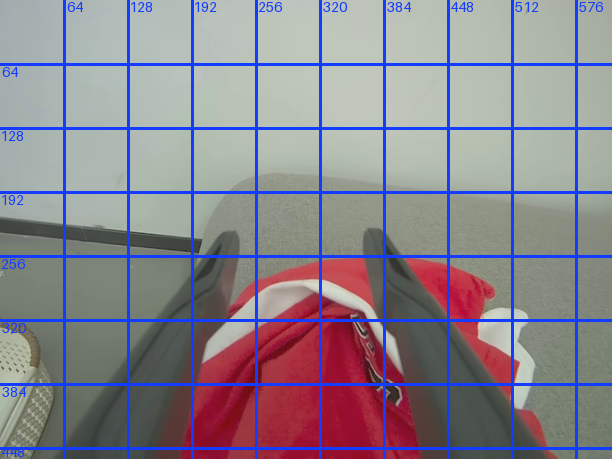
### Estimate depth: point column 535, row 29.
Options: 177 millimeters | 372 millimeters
372 millimeters

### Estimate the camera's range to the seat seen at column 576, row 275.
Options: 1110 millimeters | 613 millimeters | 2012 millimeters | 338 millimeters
338 millimeters

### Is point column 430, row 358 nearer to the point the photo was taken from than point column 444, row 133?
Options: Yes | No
Yes

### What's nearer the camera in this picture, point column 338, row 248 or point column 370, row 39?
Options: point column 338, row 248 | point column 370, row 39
point column 338, row 248

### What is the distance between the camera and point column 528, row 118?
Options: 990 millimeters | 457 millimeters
457 millimeters

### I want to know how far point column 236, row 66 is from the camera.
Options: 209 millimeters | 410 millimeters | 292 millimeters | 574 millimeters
410 millimeters

